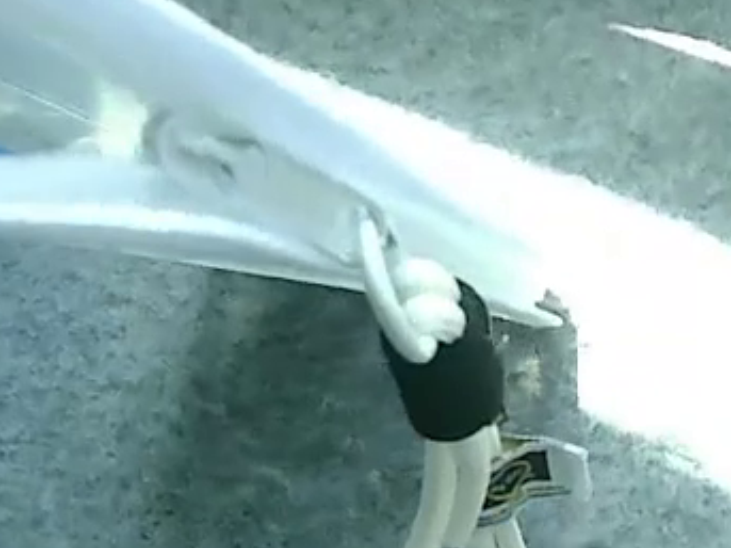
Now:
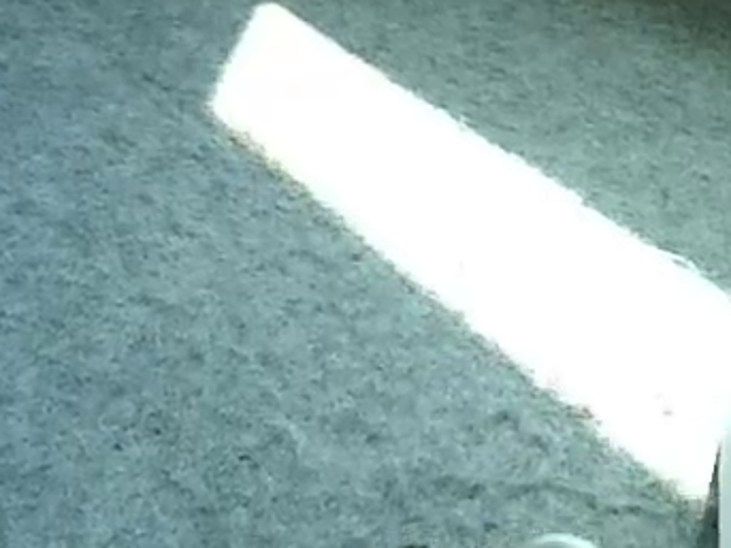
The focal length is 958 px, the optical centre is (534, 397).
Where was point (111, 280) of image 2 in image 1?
[77, 374]
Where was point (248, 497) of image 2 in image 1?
out of view
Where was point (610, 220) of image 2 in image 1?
[502, 151]
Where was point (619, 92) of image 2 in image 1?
out of view
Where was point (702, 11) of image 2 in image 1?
out of view
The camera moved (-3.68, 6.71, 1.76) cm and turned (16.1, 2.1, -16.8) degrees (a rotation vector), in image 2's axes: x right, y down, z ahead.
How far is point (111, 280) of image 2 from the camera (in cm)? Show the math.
Same point in image 1: (77, 374)
Lens distortion: small
With the camera's turn undone = (77, 374) rotated by (-16.1, -2.1, 16.8) degrees = (14, 503)
Shift in y = 503 - 280 = 223 px
Pixels from centre = 503 - 397 = 106 px
Depth = (focal length * move down - pixels from centre * move ahead) / shift = (958 * 6.71 - 106 * 1.76) / 223 = (6428.18 - 186.56) / 223 = 6241.62 / 223 = 28.0 cm
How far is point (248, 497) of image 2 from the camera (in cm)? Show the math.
Same point in image 1: out of view, so can't triangulate
Estimated depth ≈ 23.5 cm
